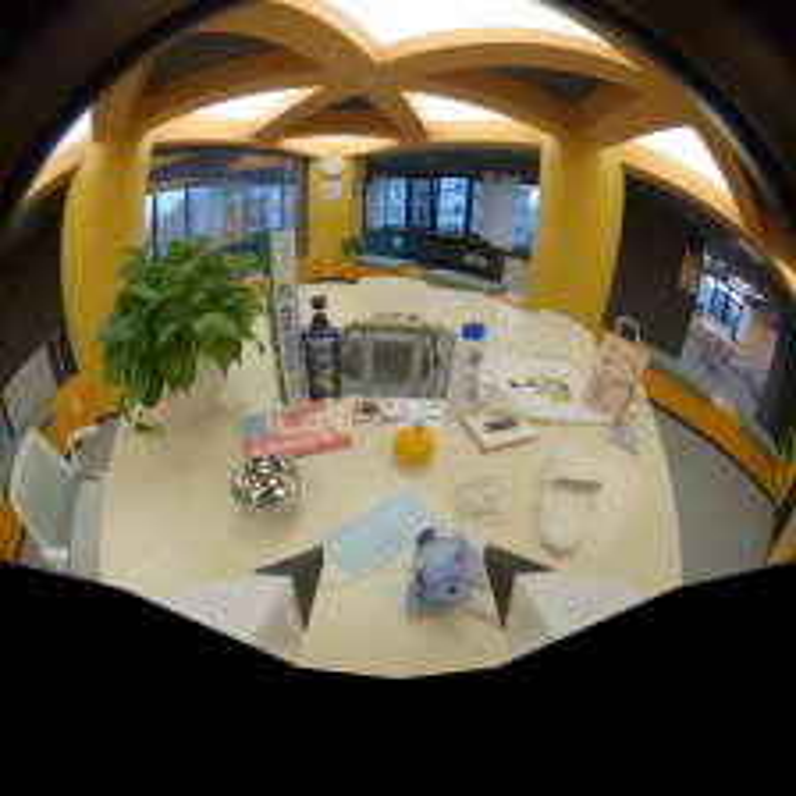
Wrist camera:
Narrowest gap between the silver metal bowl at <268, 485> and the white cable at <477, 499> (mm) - 242 mm
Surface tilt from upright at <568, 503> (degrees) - 86 deg
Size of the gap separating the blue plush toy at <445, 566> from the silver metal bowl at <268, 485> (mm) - 173 mm
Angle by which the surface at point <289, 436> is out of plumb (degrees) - 89 deg
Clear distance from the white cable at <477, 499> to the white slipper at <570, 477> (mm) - 68 mm
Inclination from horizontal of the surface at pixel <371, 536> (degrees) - 0 deg
